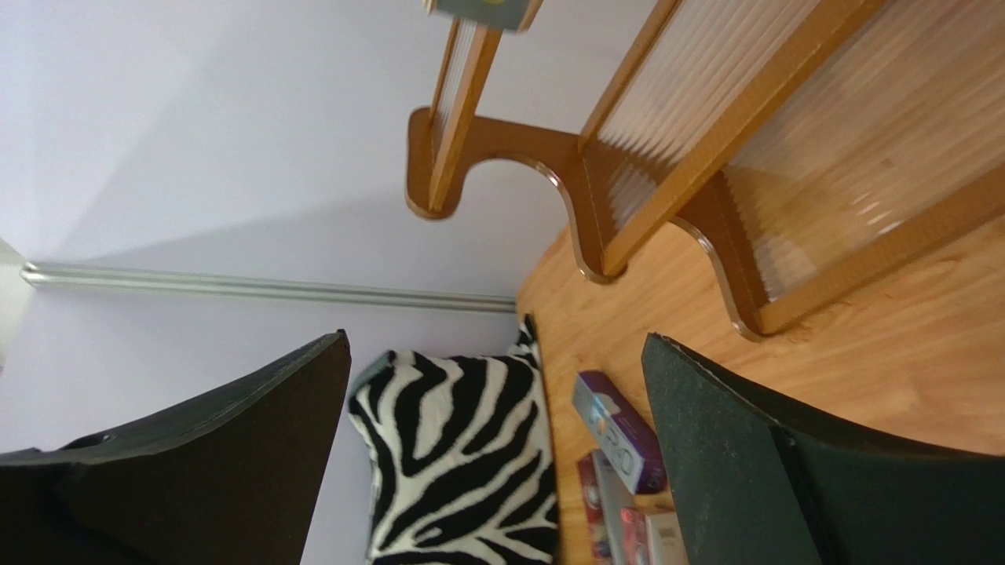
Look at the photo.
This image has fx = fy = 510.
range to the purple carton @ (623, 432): 23 inches
